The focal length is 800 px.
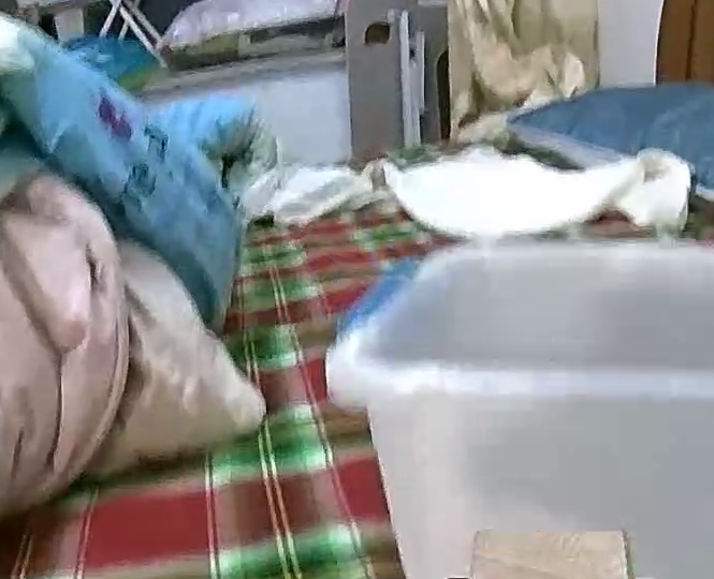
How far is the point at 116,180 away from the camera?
54.2 cm

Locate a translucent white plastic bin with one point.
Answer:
(680, 428)

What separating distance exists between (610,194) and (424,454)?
77.5 centimetres

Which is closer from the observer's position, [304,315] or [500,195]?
[304,315]

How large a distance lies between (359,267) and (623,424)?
0.65 m

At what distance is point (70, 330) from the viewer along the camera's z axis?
0.47 meters

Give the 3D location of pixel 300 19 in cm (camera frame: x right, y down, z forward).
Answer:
(-18.5, -75.1, 215.8)

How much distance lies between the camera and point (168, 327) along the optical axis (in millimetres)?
543

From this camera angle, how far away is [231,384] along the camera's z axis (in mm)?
567

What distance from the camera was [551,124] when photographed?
1.36 metres

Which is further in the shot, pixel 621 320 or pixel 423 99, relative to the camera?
pixel 423 99

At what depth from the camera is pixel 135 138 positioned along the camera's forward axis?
572 mm

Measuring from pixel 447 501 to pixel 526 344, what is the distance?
15.4 centimetres

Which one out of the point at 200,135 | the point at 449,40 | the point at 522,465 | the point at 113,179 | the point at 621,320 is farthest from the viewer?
the point at 449,40

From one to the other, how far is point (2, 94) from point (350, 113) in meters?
1.74

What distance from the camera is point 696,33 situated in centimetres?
151.4

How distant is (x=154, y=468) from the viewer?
1.740ft

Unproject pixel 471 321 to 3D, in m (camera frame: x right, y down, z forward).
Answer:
(0.062, 0.017, 0.433)
